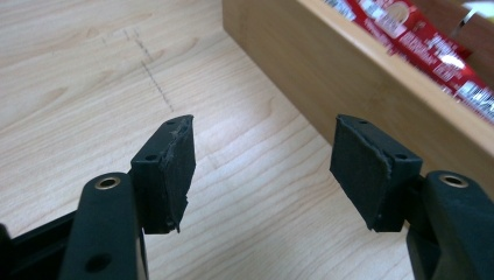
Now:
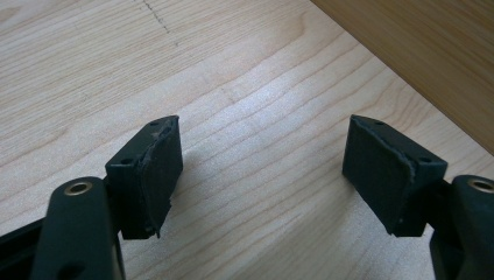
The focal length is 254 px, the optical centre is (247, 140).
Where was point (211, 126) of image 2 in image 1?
[199, 185]
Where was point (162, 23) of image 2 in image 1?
[168, 104]
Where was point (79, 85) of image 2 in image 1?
[108, 151]
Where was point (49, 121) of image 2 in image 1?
[87, 178]
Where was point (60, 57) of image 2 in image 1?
[94, 129]
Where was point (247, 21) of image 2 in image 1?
[230, 104]
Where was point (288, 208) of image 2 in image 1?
[247, 246]
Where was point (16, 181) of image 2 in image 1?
hidden
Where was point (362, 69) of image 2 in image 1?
[309, 144]
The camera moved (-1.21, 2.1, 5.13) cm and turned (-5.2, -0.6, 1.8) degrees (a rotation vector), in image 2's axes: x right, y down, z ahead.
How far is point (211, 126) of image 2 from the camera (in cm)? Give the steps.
In image 1: (199, 185)
Lens distortion: small
With the camera's turn undone = (199, 185) rotated by (5.2, 0.6, -1.8) degrees = (203, 163)
Disparity in y = 163 - 126 = 37 px
Pixels from centre = 163 - 140 = 23 px
Depth = (focal length · move down - pixels from centre · move ahead) / disparity = (254 · 2.1 - 23 · 5.13) / 37 = (533.4 - 117.99) / 37 = 415.41 / 37 = 11.2 cm
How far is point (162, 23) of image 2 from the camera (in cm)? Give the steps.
In image 1: (168, 104)
Lens distortion: small
With the camera's turn undone = (168, 104) rotated by (5.2, 0.6, -1.8) degrees = (168, 83)
Disparity in y = 83 - 23 = 60 px
Pixels from centre = 83 - 140 = -57 px
Depth = (focal length · move down - pixels from centre · move ahead) / disparity = (254 · 2.1 - (-57) · 5.13) / 60 = (533.4 - (-292.41)) / 60 = 825.81 / 60 = 13.8 cm
